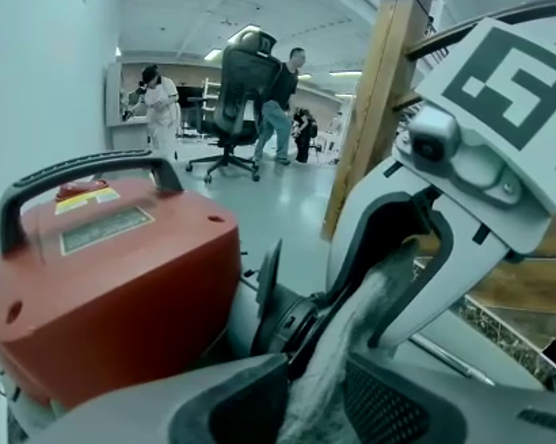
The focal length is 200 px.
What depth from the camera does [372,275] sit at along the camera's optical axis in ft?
0.403

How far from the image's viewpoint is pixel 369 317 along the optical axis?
10.8 centimetres

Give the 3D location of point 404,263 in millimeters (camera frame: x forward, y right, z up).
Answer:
(123, 88, -27)

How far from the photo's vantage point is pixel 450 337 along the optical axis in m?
0.492

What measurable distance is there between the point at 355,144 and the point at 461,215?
82.6 cm

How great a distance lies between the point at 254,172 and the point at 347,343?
73.97 inches

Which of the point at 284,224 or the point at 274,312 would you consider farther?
the point at 284,224

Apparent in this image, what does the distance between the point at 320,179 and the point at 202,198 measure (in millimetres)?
2286

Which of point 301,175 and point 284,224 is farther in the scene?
point 301,175

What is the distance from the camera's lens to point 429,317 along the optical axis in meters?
0.085

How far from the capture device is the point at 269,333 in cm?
11.8

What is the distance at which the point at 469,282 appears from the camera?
0.247ft

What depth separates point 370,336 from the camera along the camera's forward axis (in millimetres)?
107

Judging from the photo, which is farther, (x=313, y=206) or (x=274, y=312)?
(x=313, y=206)

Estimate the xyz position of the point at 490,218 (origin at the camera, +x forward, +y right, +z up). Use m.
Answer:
(0.074, 0.109, 0.007)

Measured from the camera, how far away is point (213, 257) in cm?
11.5

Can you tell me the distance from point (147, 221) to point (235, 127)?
163.2 centimetres

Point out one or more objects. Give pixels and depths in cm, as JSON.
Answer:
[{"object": "office chair", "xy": [242, 81], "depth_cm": 143.4}]
